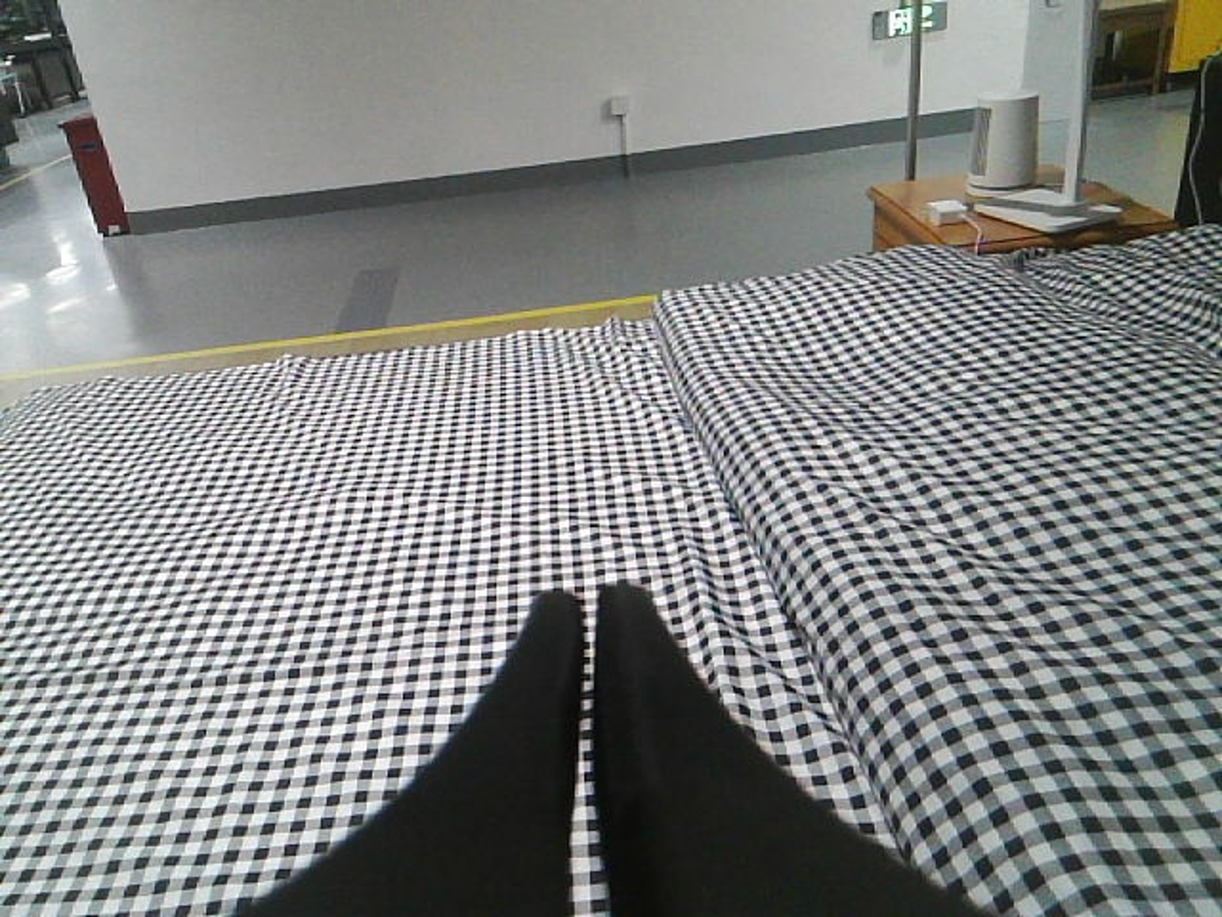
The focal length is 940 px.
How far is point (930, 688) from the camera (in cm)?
61.5
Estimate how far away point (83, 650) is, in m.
0.885
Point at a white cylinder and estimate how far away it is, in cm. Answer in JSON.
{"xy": [1003, 157], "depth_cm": 185.5}
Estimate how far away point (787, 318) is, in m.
1.253
